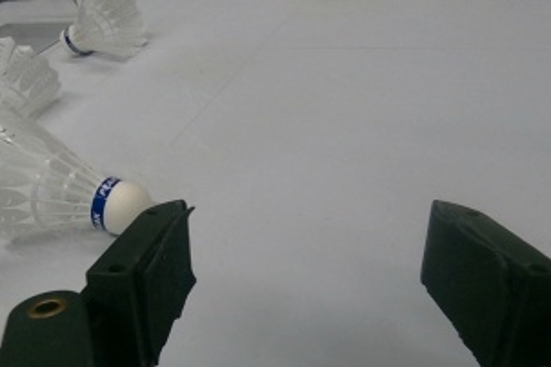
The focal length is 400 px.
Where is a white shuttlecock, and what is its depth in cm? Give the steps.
Position in the image: (22, 188)
Edges: (13, 236), (67, 149)
Span in the image = √((67 - 13)² + (236 - 149)²) = 102 px
Physical span ≈ 4.7 cm
Distance from the camera = focal length · physical span / span in the image = 400 · 4.7 / 102 = 18.4 cm
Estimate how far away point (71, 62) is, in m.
0.37
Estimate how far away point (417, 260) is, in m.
0.15
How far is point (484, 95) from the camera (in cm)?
22.5
